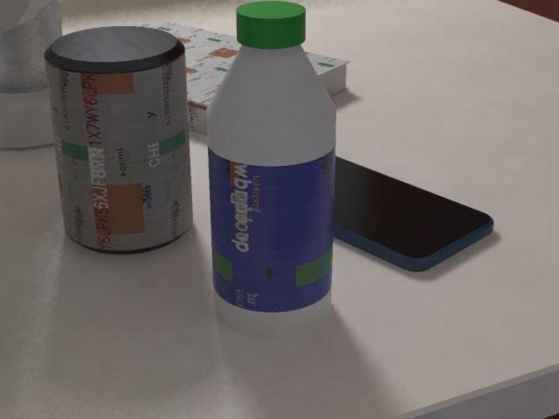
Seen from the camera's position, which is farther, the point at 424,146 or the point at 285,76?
the point at 424,146

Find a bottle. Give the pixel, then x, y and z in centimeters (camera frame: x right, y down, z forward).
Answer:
(272, 180), at (-0.3, -1.3, 40.8)

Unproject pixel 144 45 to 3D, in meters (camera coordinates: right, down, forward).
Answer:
(-0.071, -0.086, 0.494)

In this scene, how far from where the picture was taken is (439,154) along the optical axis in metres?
0.643

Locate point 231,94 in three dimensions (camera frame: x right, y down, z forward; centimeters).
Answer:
(-2.1, -4.9, 40.6)

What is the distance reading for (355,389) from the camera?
41.0 centimetres

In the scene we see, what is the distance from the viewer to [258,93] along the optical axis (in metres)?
0.399

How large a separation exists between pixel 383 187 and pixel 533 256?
0.341ft

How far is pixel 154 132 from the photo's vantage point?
0.489m

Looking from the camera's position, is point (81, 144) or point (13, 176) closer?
point (81, 144)

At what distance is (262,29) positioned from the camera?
0.393m

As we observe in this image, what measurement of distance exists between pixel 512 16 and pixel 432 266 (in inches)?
21.11

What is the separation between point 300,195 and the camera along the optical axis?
41.4 cm

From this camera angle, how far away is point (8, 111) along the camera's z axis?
0.632 metres

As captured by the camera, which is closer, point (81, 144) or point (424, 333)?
point (424, 333)

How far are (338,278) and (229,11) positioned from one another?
547 mm

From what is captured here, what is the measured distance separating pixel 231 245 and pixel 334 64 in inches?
13.74

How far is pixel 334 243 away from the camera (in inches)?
20.85
